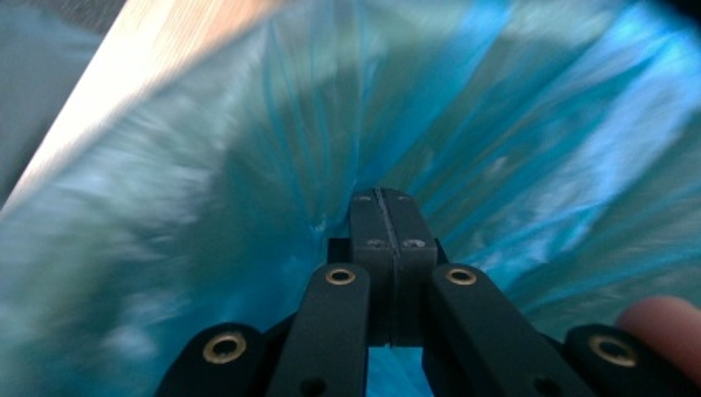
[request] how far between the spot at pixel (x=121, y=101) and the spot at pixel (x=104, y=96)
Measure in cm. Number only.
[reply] 1.0
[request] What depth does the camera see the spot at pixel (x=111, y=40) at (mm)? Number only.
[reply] 245
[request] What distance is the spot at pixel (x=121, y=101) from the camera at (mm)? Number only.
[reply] 239
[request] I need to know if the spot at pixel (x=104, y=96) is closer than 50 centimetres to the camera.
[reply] Yes.
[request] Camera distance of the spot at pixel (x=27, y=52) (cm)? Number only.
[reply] 29.6
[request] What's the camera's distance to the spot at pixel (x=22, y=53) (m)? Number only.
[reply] 0.294
